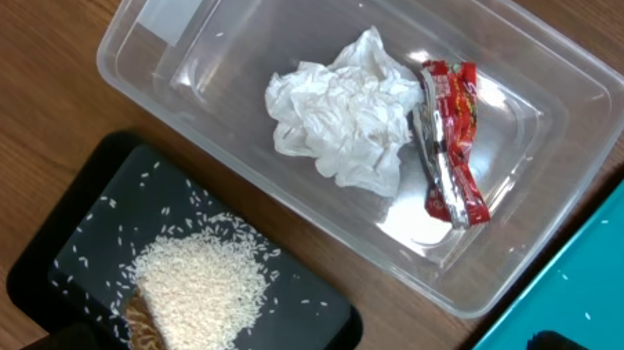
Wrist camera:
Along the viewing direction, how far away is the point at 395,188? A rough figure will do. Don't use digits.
thirty-seven centimetres
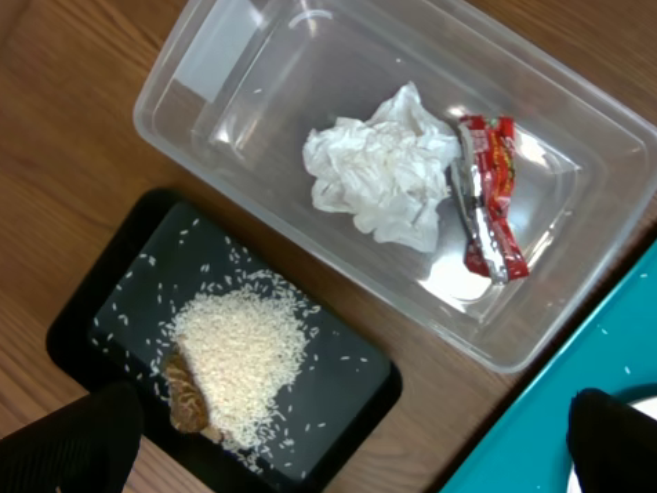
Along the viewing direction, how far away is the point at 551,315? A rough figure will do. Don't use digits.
twenty-nine centimetres
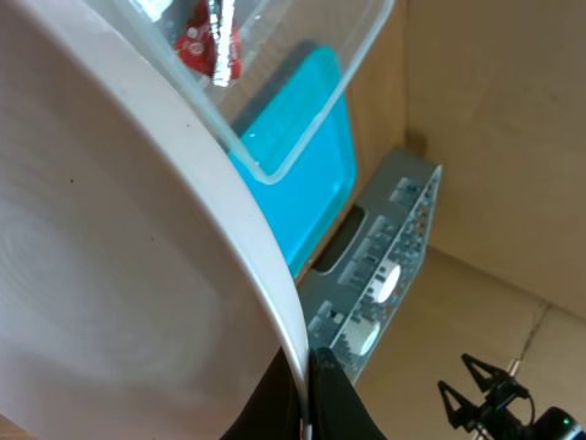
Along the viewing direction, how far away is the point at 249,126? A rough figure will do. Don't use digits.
thirty-eight centimetres
